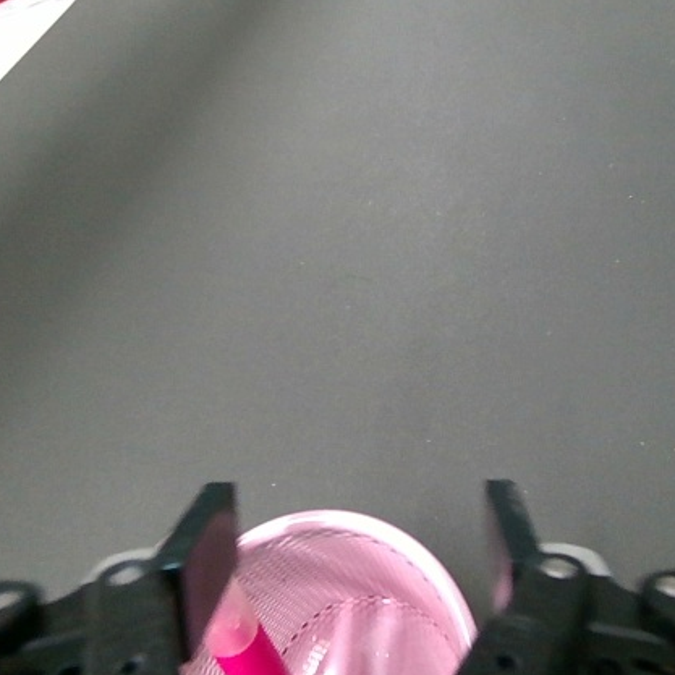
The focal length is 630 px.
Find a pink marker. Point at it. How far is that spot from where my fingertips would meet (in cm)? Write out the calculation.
Where the fingertips would meet: at (362, 538), depth: about 16.4 cm
Pink marker: at (237, 638), depth: about 18.5 cm
Ahead = object depth - fingertip depth = 18.5 - 16.4 = 2.1 cm
Right of the fingertips: about -3.8 cm
Down from the fingertips: about 3.8 cm
Distance = sqrt(ahead^2 + right^2 + down^2) = sqrt(2.1^2 + (-3.8)^2 + 3.8^2) = 5.8 cm
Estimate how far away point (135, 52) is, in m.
0.535
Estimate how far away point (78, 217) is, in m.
0.418
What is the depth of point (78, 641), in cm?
9.9
